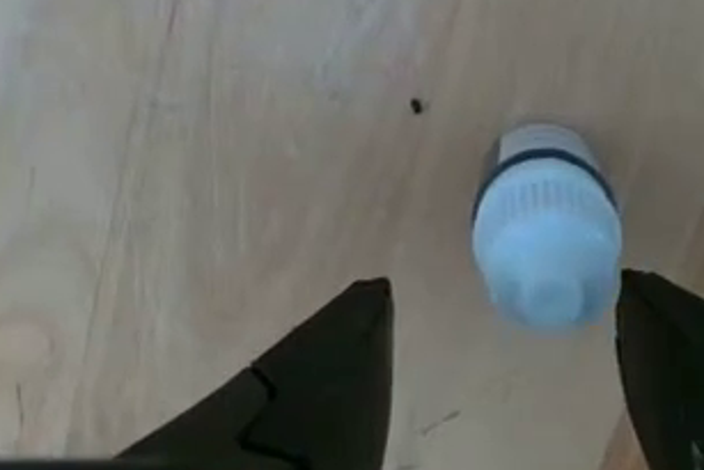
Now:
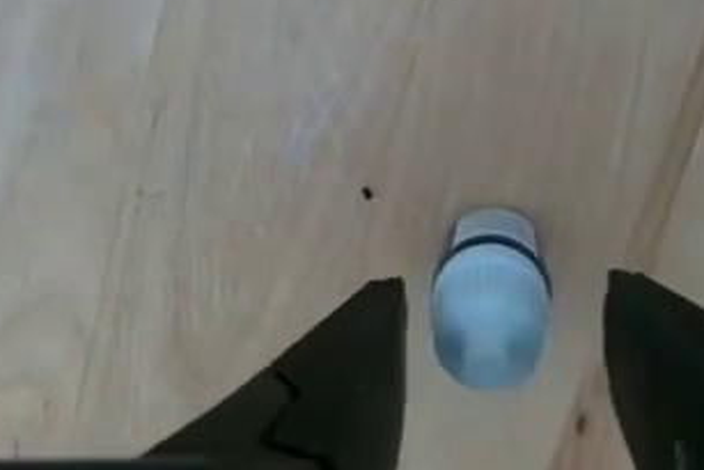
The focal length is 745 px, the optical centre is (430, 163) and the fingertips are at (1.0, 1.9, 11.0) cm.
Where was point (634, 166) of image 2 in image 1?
out of view
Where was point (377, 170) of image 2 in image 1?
[427, 80]
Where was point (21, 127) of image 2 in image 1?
[18, 26]
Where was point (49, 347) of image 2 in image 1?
[54, 278]
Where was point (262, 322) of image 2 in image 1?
[295, 252]
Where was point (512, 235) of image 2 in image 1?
[571, 149]
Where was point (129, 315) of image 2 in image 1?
[143, 244]
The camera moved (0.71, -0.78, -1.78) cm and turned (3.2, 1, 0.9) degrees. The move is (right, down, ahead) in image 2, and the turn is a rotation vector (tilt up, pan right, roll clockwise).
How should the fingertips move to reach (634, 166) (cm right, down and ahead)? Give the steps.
Match in image 1: out of view, so can't triangulate
Depth: about 12.8 cm
Right of the camera = (x - centre x) * depth / focal length = (634 - 430) * 12.8 / 745 = 3.5 cm
Down from the camera = (y - centre y) * depth / focal length = (166 - 163) * 12.8 / 745 = 0.1 cm
Offset = (right, down, depth) - fingertips = (3.5, 0.1, 12.8) - (1.0, 1.9, 11.0) = (2.5, -1.8, 1.8) cm
Would closing now pinch that exact spot? no
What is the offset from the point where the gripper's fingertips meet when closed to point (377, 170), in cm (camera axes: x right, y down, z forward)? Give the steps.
Match in image 1: (427, 80)
Lens distortion: small
Without the rotation = (427, 80) rotated by (-3.2, -1, -0.9) degrees = (413, 122)
Shift in y = 122 - 170 = -48 px
Pixels from centre = 122 - 163 = -41 px
Depth = (focal length * move down - pixels from centre * move ahead) / shift = (745 * (-0.78) - (-41) * (-1.78)) / (-48) = (-581.1 - 72.98) / (-48) = -654.08 / (-48) = 13.6 cm
Right of the camera = (x - centre x) * depth / focal length = (377 - 430) * 13.6 / 745 = -1.0 cm
Down from the camera = (y - centre y) * depth / focal length = (170 - 163) * 13.6 / 745 = 0.1 cm
Offset = (right, down, depth) - fingertips = (-1.0, 0.1, 13.6) - (1.0, 1.9, 11.0) = (-2.0, -1.8, 2.6) cm
Would closing now pinch that exact spot? no
